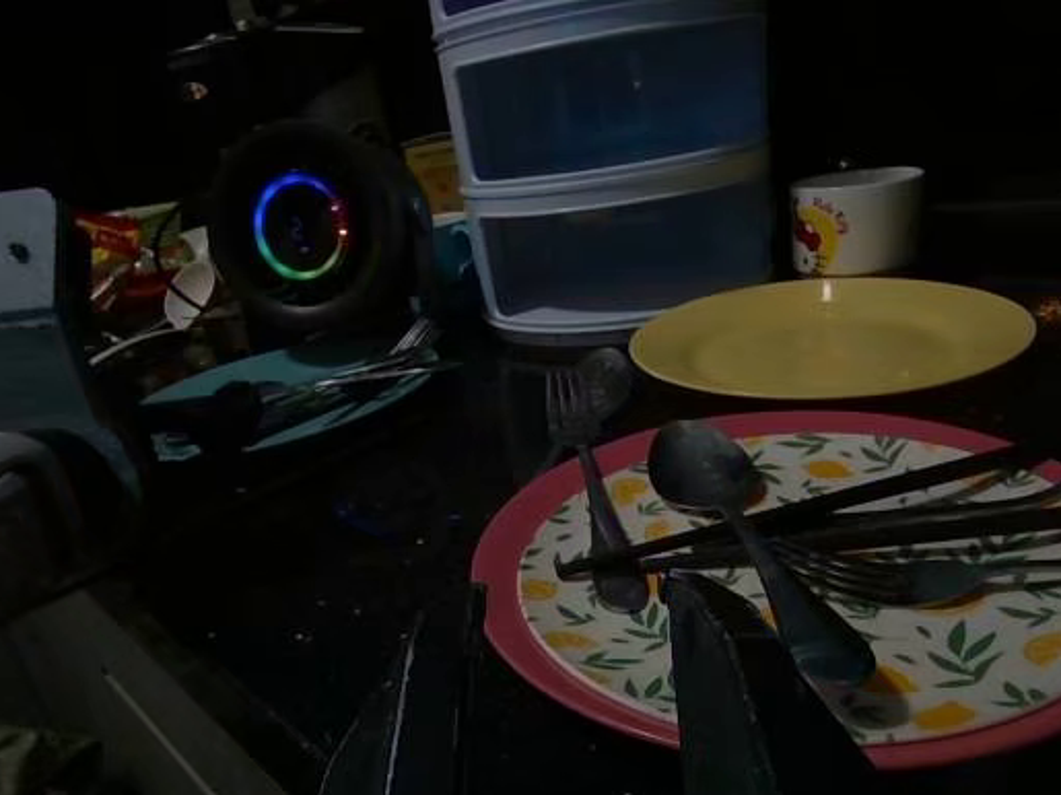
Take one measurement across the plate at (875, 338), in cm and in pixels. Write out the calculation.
Actual span ~ 20.9 cm
Endpoints: (633, 338), (1031, 338)
Apparent span = 1031 - 633 = 398 px
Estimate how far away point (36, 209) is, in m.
0.31
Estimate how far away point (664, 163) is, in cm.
50.3
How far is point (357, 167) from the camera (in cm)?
56.0
